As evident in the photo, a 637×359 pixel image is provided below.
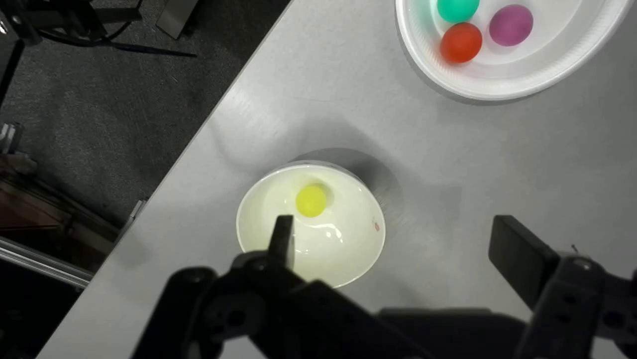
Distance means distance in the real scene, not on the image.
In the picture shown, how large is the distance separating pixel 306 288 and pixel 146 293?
1.940 ft

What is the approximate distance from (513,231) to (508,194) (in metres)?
0.38

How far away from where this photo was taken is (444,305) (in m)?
0.57

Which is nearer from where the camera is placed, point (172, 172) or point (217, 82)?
point (172, 172)

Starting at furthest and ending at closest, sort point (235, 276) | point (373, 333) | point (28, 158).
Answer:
point (28, 158)
point (235, 276)
point (373, 333)

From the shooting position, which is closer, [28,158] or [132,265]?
[132,265]

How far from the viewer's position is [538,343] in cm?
7.5

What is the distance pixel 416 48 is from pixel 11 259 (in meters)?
1.24

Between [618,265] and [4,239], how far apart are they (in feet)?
4.70

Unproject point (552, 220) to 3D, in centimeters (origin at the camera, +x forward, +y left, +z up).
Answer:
(49.3, -31.2, -5.2)

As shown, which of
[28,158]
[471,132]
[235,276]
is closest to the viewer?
[235,276]

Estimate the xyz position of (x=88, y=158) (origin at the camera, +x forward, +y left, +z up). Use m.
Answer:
(1.323, 0.840, 0.082)

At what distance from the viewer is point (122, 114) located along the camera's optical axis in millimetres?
1245

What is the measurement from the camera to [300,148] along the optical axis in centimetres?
46.4

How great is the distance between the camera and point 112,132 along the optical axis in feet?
4.19

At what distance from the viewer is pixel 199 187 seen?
19.59 inches

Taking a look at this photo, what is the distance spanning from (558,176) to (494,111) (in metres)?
0.13

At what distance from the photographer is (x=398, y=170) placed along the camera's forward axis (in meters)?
0.47

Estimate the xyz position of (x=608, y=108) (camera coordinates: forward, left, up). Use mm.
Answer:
(422, -333, 84)

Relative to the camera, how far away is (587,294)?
0.09 metres

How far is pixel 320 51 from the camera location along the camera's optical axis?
411 mm

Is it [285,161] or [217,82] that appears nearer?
[285,161]

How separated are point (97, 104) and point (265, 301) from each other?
4.524 ft
